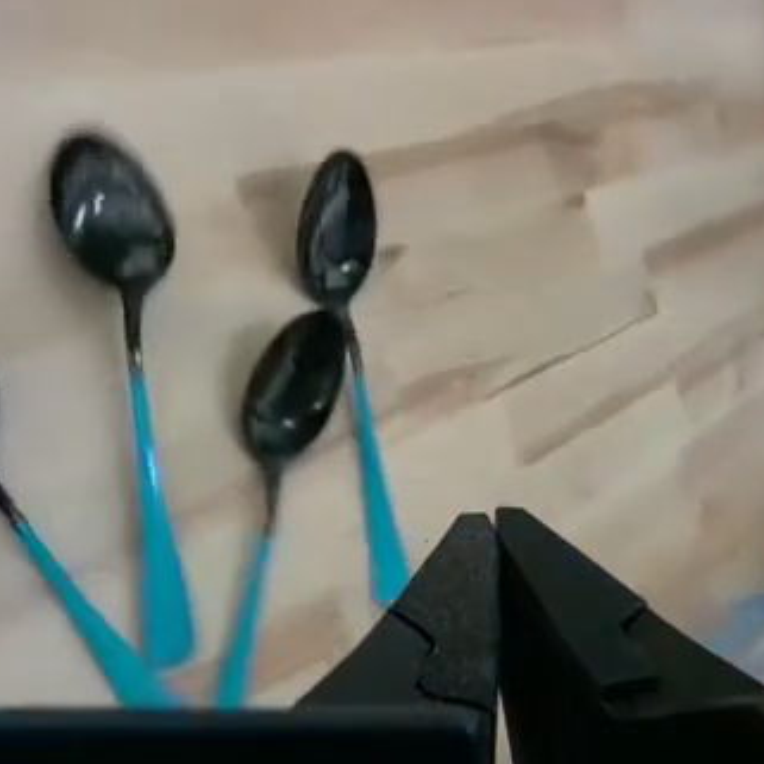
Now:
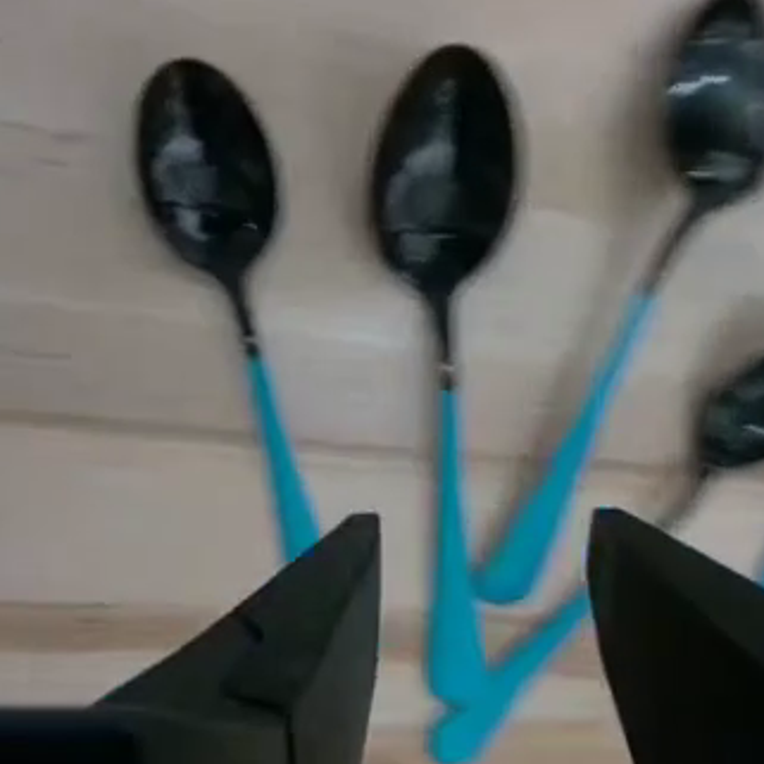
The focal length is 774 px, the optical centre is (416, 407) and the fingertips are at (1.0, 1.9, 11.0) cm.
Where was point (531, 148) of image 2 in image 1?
out of view
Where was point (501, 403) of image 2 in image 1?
[78, 514]
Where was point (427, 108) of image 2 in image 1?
out of view
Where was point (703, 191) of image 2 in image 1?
[129, 284]
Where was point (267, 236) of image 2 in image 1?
out of view
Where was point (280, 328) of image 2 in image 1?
out of view
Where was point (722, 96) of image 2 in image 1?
[106, 212]
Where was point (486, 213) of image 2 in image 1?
out of view
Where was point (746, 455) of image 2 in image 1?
[297, 444]
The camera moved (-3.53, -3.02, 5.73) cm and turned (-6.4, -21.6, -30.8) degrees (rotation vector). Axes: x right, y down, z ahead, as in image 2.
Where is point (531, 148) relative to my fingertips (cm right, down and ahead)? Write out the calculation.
In image 1: out of view, so can't triangulate
Depth: about 21.6 cm
Right of the camera = (x - centre x) * depth / focal length = (531 - 416) * 21.6 / 774 = 3.2 cm
Down from the camera = (y - centre y) * depth / focal length = (148 - 407) * 21.6 / 774 = -7.2 cm
Offset = (right, down, depth) - fingertips = (3.2, -7.2, 21.6) - (1.0, 1.9, 11.0) = (2.2, -9.1, 10.6) cm
Would the fingertips close on that exact spot? no
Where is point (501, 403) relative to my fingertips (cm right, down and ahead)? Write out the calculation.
In image 1: (78, 514)
Lens distortion: small
Without the rotation = (78, 514) rotated by (6.4, 21.6, 30.8) degrees = (392, 326)
Shift in x = 392 - 501 = -109 px
Pixels from centre = 392 - 416 = -24 px
Depth = (focal length * move right - pixels from centre * move ahead) / shift = (774 * (-3.53) - (-24) * 5.73) / (-109) = (-2732.22 - (-137.52)) / (-109) = -2594.7 / (-109) = 23.8 cm
Right of the camera = (x - centre x) * depth / focal length = (501 - 416) * 23.8 / 774 = 2.6 cm
Down from the camera = (y - centre y) * depth / focal length = (403 - 407) * 23.8 / 774 = -0.1 cm
Offset = (right, down, depth) - fingertips = (2.6, -0.1, 23.8) - (1.0, 1.9, 11.0) = (1.6, -2.0, 12.8) cm
Would the fingertips close on that exact spot? no
